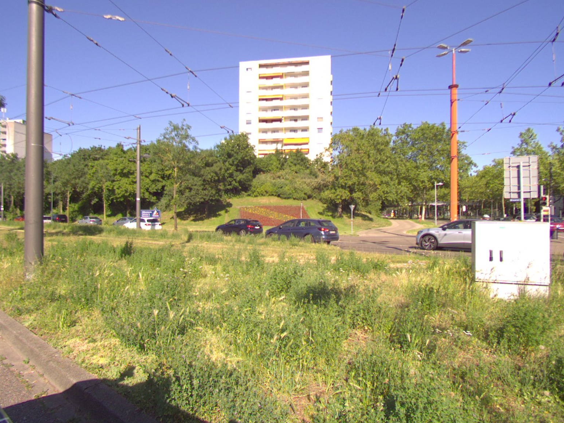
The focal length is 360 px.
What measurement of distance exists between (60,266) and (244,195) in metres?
47.4

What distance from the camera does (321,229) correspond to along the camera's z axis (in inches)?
755

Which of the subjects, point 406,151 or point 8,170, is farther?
point 406,151

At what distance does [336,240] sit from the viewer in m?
18.5

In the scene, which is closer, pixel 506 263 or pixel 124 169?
pixel 506 263

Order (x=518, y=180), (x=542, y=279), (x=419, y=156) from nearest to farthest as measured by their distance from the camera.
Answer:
(x=542, y=279) < (x=518, y=180) < (x=419, y=156)

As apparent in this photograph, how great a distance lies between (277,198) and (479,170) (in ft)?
166

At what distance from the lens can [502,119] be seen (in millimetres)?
15269

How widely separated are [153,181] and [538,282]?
2083 inches

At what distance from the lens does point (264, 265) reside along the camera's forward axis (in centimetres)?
865

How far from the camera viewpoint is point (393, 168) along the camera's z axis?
2722 inches

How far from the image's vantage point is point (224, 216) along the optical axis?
1893 inches

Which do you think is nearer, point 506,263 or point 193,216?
point 506,263

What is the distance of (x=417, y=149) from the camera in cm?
7676

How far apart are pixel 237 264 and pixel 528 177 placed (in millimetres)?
29584

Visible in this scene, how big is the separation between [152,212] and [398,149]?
5446cm

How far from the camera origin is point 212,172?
142 ft

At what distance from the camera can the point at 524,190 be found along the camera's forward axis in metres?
30.1

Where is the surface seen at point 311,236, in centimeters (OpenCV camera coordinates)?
(155, 127, 1935)

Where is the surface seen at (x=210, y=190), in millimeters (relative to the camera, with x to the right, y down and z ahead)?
(-8671, -2447, 43281)

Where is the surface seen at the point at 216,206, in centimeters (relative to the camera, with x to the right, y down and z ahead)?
(-948, -63, 5143)

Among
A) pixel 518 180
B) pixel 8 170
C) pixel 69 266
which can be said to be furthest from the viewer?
pixel 8 170

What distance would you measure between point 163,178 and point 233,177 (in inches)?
481
